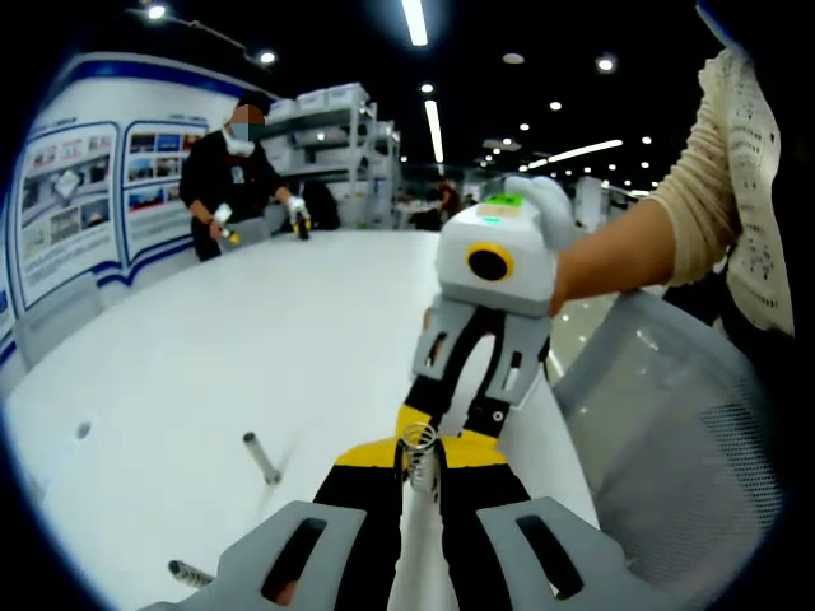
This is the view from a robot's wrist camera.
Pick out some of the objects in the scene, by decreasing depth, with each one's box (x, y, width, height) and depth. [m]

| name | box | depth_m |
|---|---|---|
| metal storage shelf | [261, 103, 138, 124] | 2.553 |
| metal cylinder | [243, 432, 38, 53] | 0.170 |

